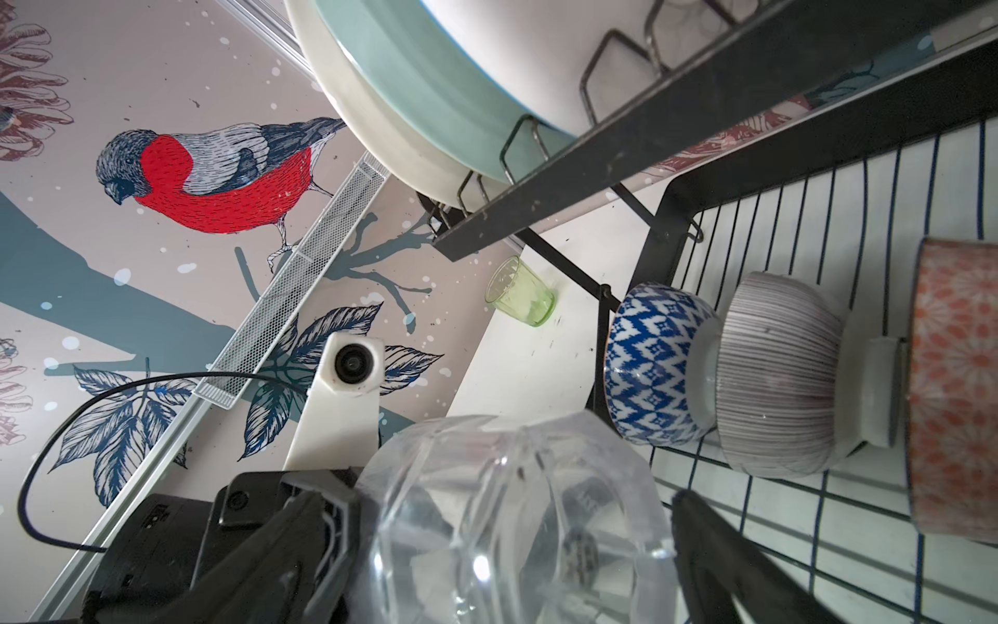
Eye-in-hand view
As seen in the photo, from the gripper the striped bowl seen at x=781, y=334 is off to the right.
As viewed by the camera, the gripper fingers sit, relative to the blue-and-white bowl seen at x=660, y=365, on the left.
